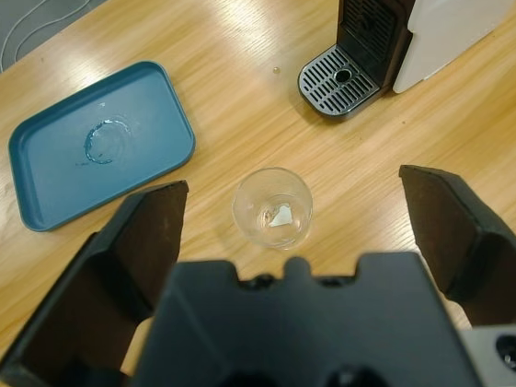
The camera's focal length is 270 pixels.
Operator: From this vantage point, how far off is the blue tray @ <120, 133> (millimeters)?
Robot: 363 mm
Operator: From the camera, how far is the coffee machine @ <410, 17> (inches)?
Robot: 8.9 in
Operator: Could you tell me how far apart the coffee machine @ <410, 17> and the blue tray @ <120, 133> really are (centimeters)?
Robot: 36.2 cm
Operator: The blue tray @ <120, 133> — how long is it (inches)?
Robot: 9.4 in
